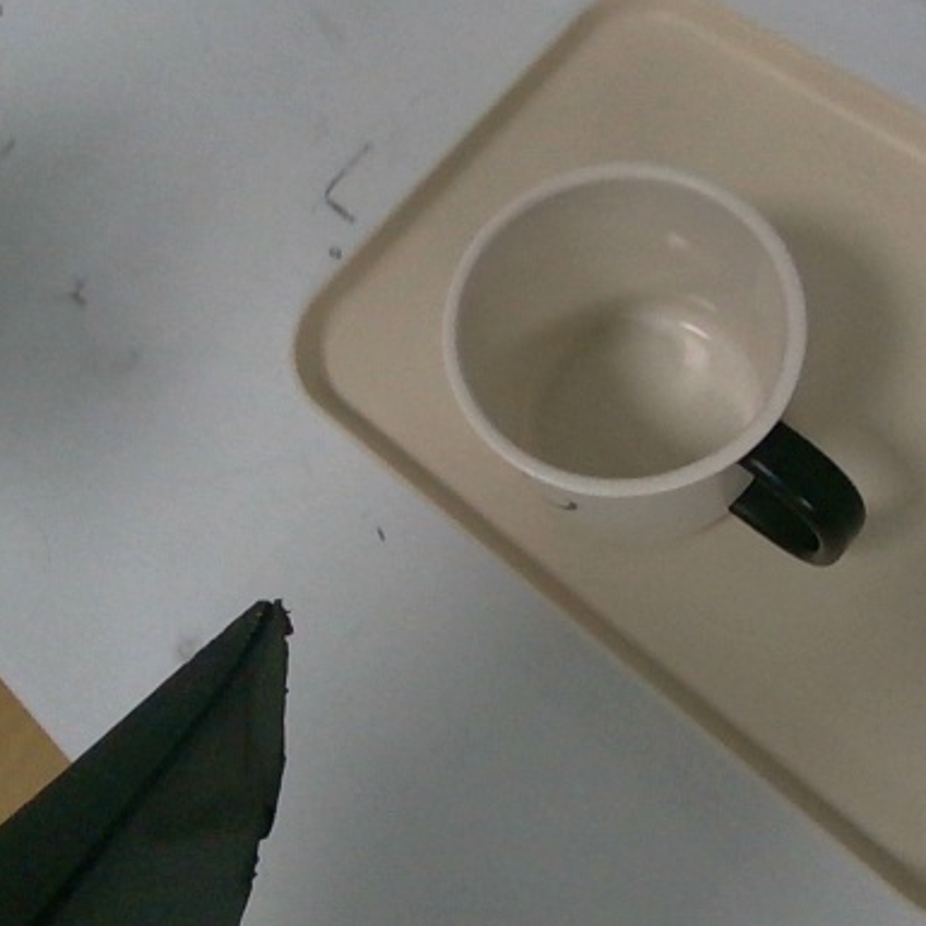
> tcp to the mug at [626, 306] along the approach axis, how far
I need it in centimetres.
22.7
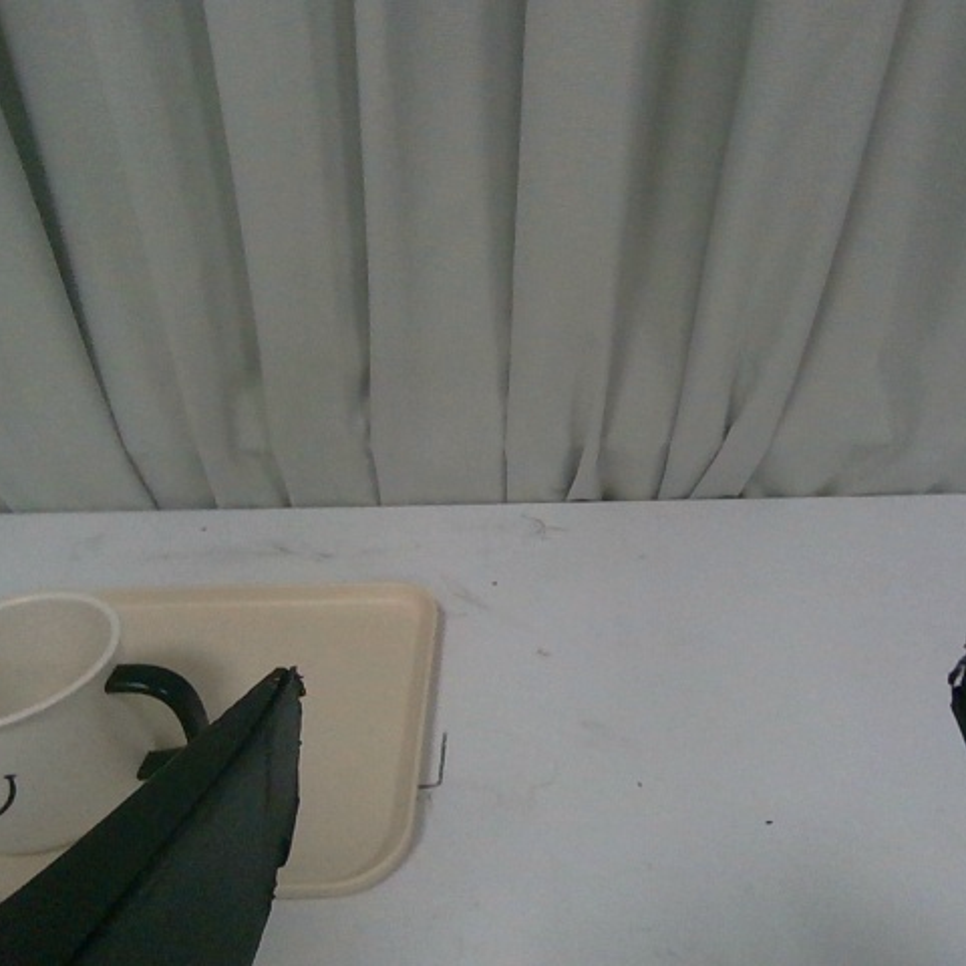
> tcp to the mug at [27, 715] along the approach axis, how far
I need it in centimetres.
16.4
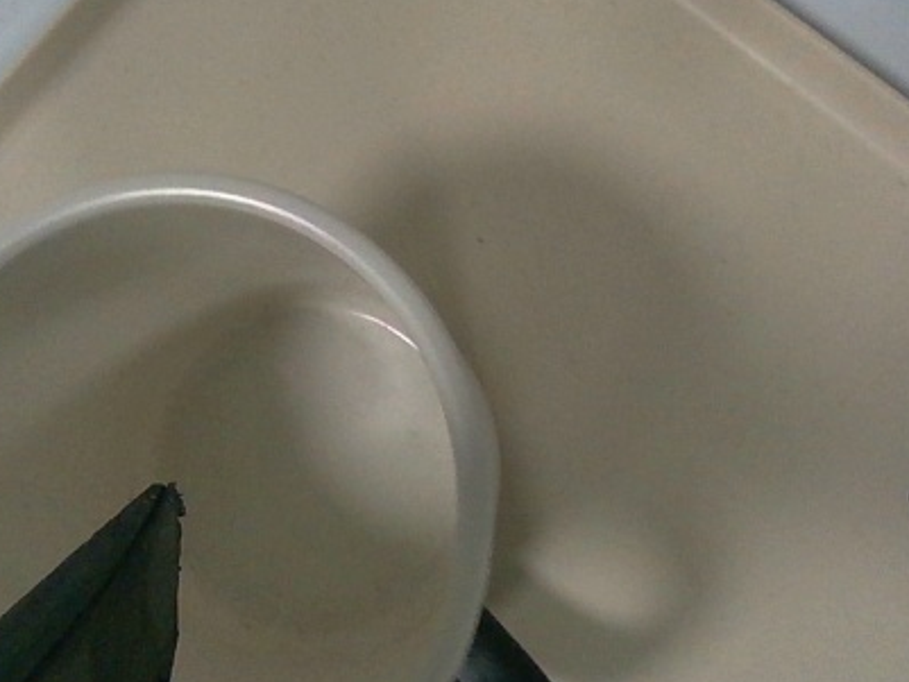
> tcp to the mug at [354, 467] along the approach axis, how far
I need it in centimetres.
8.4
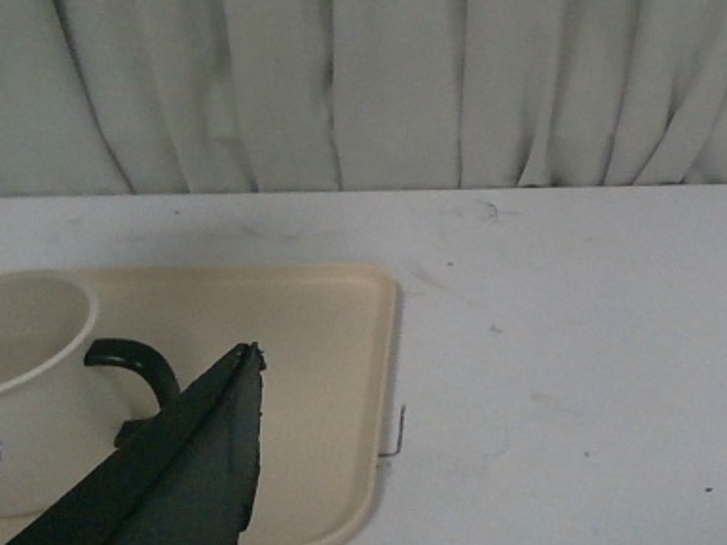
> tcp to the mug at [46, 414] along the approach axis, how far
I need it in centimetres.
17.0
